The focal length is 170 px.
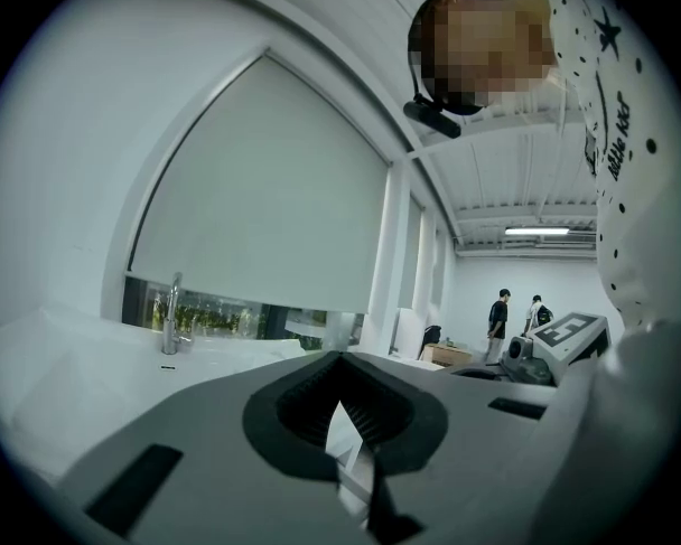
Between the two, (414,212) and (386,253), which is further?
(414,212)

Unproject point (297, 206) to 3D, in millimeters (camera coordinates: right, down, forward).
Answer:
(-243, -374, 901)

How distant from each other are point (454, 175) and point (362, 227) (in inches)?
71.07

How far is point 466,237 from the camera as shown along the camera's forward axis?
3351 millimetres

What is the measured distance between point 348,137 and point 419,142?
80.0 centimetres

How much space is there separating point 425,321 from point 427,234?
1213 millimetres

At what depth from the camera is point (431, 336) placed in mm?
2011

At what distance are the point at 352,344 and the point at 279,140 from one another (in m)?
1.878

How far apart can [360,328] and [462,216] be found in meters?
2.683

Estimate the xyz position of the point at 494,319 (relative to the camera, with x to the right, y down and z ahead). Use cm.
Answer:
(272.3, 84.7, 234.2)

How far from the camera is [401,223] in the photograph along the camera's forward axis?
4.845 ft

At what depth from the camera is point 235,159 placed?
0.637 meters

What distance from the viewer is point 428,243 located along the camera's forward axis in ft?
7.214

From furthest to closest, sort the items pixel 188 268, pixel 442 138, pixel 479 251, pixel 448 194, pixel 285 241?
pixel 479 251, pixel 448 194, pixel 442 138, pixel 285 241, pixel 188 268

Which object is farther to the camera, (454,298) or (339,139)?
(454,298)

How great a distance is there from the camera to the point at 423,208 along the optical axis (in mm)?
2332

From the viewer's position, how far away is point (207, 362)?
411 mm

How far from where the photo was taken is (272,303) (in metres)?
0.833

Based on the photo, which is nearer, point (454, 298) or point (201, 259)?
point (201, 259)

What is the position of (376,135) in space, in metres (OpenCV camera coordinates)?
(0.347, -1.295, 1.321)

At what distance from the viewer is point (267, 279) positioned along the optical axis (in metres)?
0.809

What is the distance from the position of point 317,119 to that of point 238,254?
3.526ft

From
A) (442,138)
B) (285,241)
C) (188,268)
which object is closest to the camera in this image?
(188,268)
